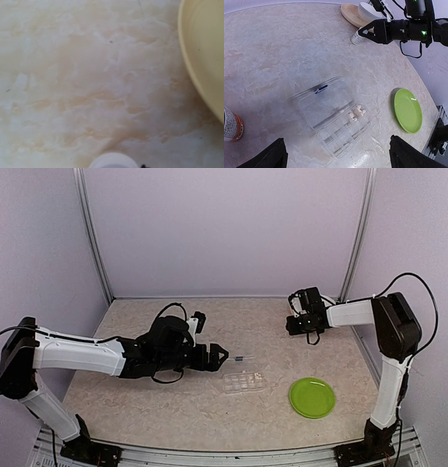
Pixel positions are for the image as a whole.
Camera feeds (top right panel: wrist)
Query: How much more must the gripper move forward for its fingers to be level with the amber bottle at (231, 124)?
Result: 2.2 cm
Query: Is the small white bottle at (357, 37) less than 70 cm from the gripper's fingertips?
Result: yep
Query: State whether the amber bottle at (231, 124) appears left or right of the gripper.
Result: left
